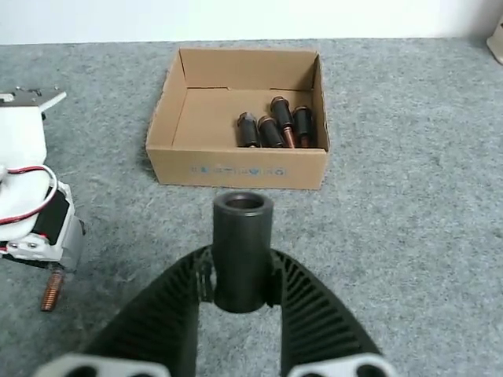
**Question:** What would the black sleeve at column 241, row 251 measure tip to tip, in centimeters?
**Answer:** 3.9

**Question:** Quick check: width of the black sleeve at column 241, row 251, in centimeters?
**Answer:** 1.8

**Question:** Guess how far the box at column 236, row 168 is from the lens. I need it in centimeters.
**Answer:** 30.9

